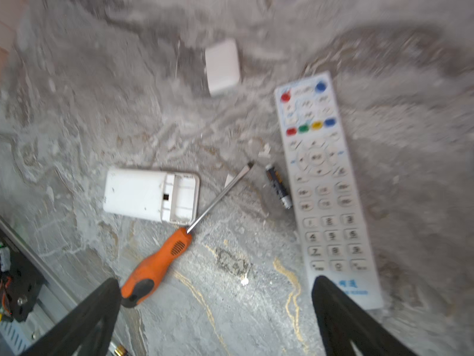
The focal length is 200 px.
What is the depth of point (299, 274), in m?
0.181
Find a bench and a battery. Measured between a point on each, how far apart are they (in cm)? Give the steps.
Bench: at (251, 308), depth ≈ 19.2 cm
Battery: at (278, 186), depth ≈ 18.7 cm
Gap across the image ≈ 11.3 cm
Depth gap = 19.2 − 18.7 = 0.5 cm
Straight-line distance = √(gap across the image² + depth gap²) = √(11.3² + 0.5²) = 11.3 cm
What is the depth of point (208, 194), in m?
0.221
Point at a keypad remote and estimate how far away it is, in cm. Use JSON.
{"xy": [328, 184], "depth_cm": 16.2}
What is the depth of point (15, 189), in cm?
35.4
